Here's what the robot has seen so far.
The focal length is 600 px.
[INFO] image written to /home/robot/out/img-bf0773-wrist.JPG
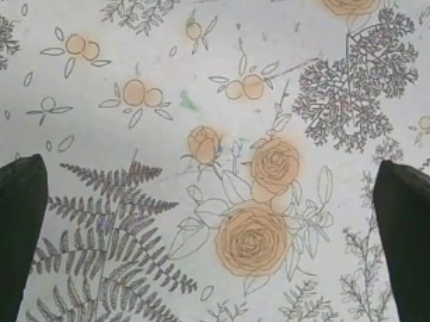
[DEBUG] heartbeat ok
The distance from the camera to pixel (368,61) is 0.323 m.
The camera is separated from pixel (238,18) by 0.303 m.
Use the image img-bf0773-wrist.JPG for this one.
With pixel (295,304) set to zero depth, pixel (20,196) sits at -0.199 m.
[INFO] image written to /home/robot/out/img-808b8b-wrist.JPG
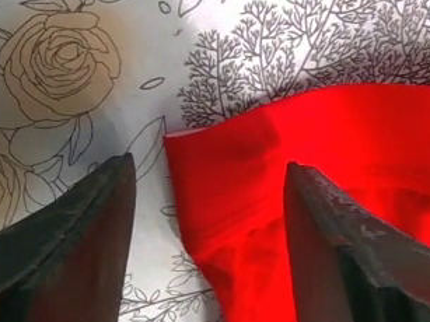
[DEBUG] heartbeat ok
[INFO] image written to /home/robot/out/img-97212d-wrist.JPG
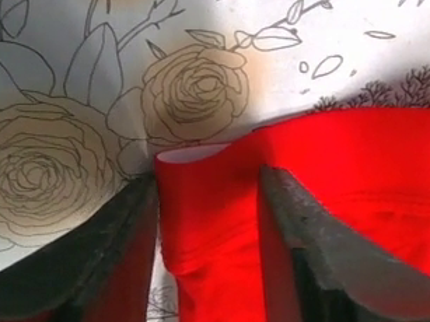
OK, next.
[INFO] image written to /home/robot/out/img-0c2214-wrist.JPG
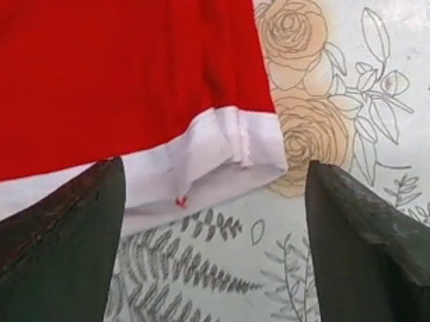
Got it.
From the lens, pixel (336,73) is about 0.219 m away.
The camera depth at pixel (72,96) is 0.234 m.
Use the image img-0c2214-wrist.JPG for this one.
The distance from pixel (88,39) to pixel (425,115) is 0.129 m.
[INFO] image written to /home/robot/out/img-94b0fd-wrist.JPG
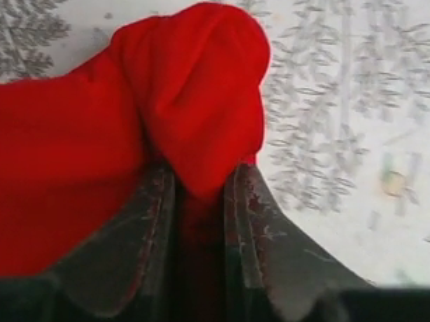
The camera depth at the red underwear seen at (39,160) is 0.137 m.
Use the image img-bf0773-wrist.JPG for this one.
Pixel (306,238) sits 0.329 m from the camera.
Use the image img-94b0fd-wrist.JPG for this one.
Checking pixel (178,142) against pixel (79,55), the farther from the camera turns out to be pixel (79,55).
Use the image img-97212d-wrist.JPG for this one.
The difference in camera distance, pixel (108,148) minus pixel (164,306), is -0.036 m.
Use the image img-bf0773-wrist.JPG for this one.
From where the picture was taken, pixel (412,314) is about 0.125 m away.
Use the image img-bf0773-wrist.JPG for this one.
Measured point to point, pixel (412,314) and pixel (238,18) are 0.208 m apart.
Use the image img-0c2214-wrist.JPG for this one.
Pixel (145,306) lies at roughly 0.238 m from the camera.
